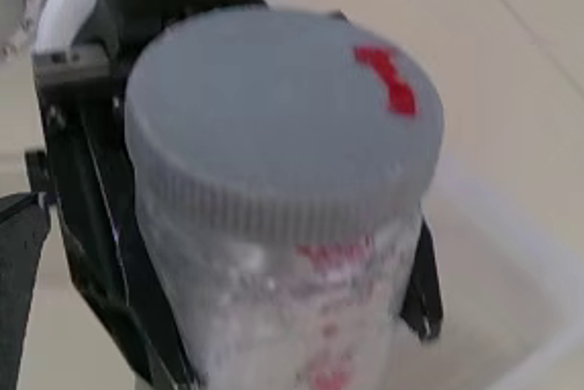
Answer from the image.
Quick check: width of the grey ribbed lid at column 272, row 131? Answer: 0.044 meters
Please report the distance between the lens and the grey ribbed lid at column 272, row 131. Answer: 0.111 meters
